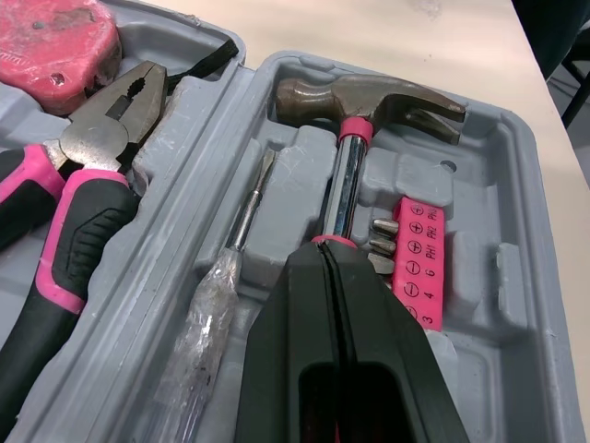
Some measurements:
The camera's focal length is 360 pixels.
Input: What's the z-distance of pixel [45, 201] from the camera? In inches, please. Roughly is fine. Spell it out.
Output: four inches
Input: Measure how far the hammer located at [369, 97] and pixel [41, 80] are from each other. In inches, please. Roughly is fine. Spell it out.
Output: five inches
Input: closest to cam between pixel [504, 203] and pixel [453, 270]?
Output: pixel [453, 270]
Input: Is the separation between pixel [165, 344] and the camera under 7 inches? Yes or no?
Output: yes
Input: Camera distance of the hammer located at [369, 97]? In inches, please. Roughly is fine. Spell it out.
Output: six inches
